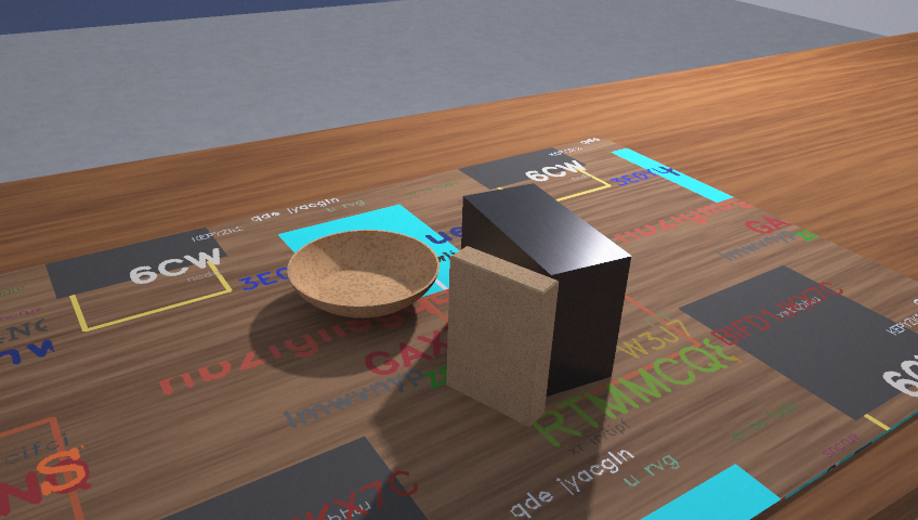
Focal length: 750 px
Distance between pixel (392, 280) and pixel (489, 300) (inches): 5.6 inches
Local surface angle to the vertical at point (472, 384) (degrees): 0 degrees
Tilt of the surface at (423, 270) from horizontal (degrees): 46 degrees
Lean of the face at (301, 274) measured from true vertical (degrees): 41 degrees
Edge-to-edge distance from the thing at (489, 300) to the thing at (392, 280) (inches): 1.9 inches
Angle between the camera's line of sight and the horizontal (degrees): 30 degrees
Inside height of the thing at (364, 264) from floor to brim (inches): 0.8 inches
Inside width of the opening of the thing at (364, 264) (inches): 3.6 inches
